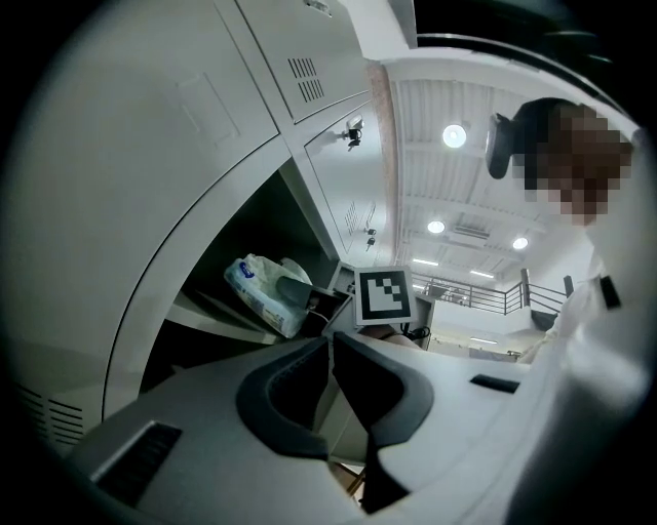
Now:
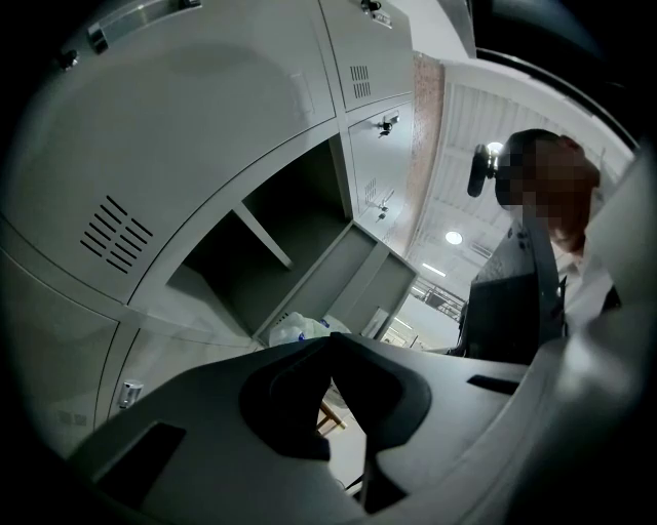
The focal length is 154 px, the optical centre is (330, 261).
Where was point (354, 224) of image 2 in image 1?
[343, 265]
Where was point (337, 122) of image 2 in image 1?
[284, 142]
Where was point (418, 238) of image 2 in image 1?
[402, 236]
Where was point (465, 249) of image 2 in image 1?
[449, 234]
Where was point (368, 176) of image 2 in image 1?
[345, 202]
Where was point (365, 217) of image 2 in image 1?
[353, 251]
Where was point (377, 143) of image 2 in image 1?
[347, 157]
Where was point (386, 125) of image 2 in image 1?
[353, 133]
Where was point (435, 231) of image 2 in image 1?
[416, 225]
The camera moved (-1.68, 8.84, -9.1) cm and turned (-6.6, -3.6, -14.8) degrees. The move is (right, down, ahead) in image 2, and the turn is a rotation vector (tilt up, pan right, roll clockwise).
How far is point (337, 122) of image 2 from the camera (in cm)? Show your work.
In image 1: (284, 142)
Lens distortion: too large to triangulate
Depth: about 22.5 cm
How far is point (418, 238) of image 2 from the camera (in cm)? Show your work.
In image 1: (402, 236)
Lens distortion: too large to triangulate
Depth: about 493.9 cm
